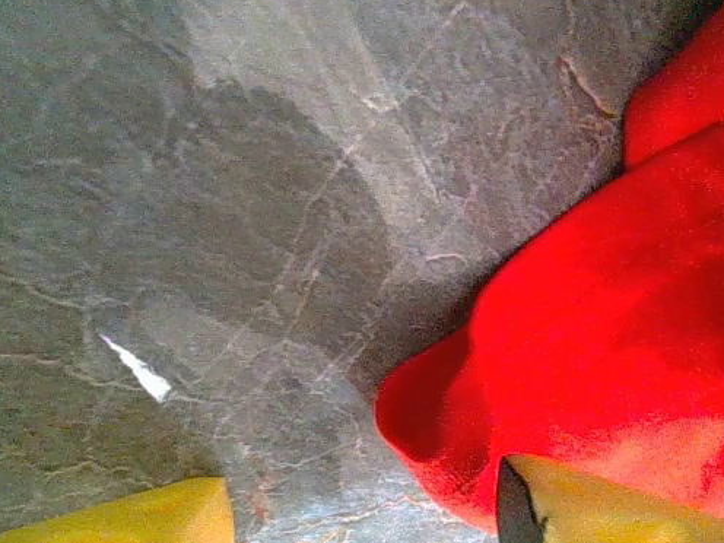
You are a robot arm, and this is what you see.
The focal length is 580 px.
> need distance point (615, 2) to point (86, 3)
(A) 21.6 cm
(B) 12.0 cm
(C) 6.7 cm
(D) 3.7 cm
(C) 6.7 cm
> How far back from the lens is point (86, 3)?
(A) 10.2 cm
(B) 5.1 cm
(B) 5.1 cm
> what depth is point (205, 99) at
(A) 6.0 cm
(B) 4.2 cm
(A) 6.0 cm
